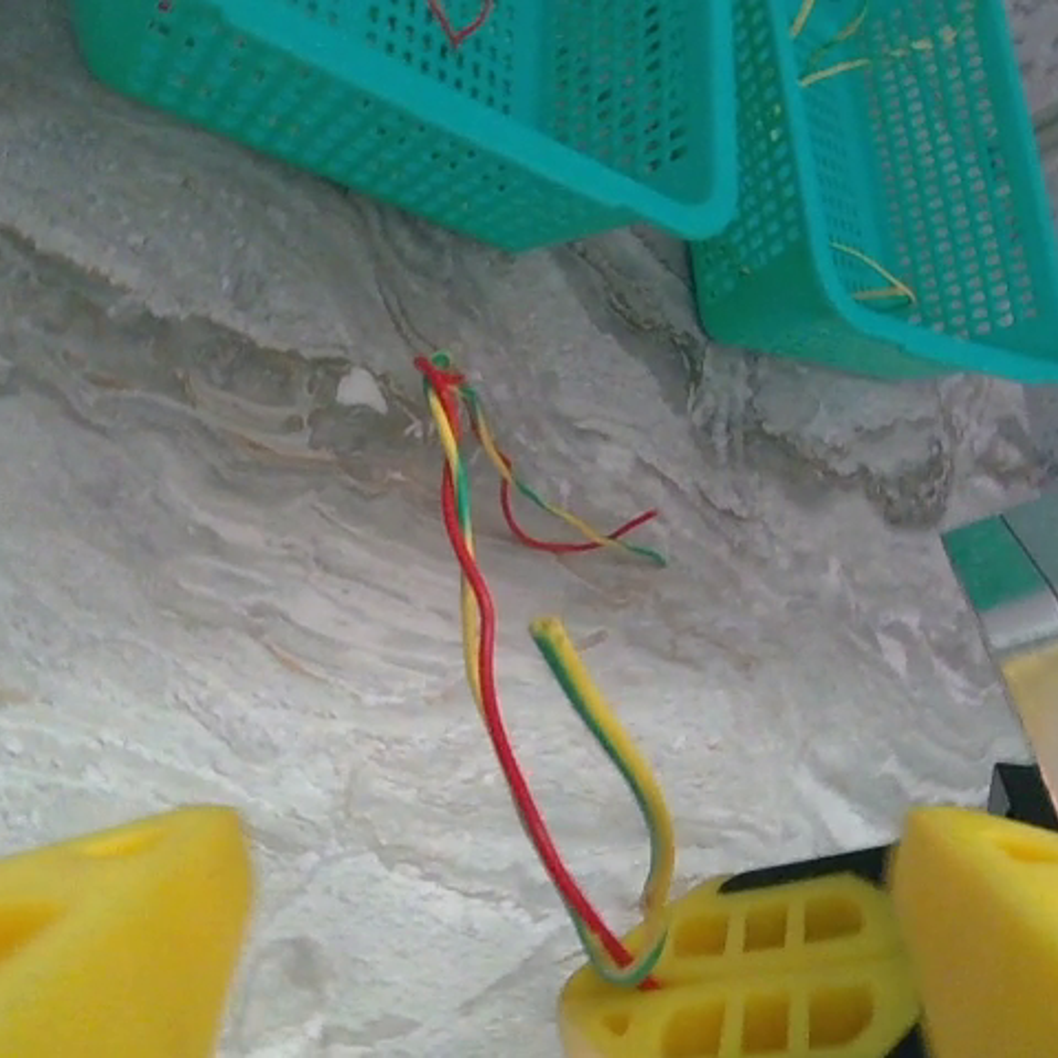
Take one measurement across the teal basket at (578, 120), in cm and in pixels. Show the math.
True span ~ 21.1 cm
Edge pixels: (199, 125), (735, 125)
Apparent span = 735 - 199 = 536 px
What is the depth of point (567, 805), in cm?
36.8
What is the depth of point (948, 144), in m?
0.580
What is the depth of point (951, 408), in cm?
63.5
